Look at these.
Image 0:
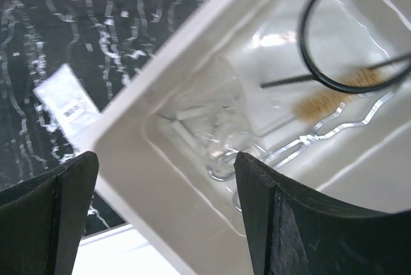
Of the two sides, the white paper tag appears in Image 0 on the left.
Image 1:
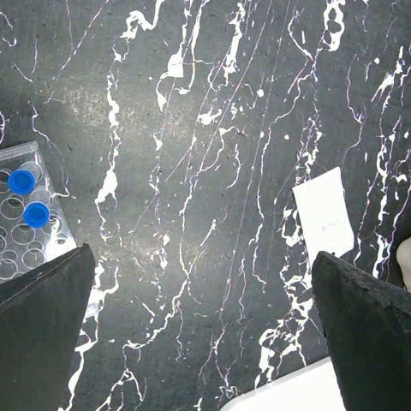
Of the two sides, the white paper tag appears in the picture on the right.
